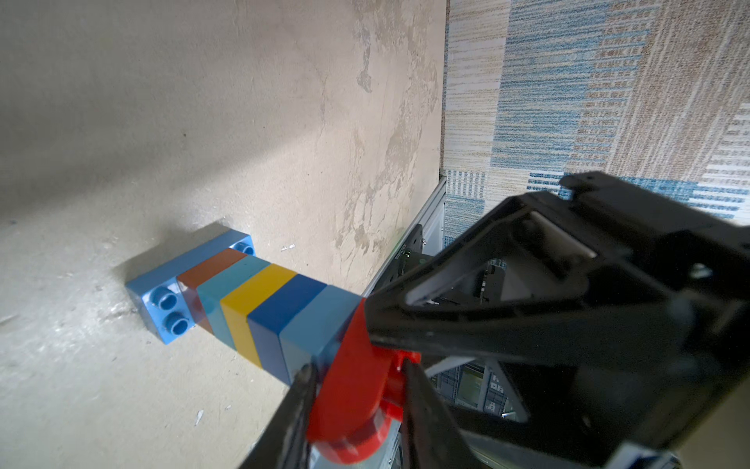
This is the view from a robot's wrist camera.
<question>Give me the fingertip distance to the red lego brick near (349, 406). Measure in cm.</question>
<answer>1.5</answer>
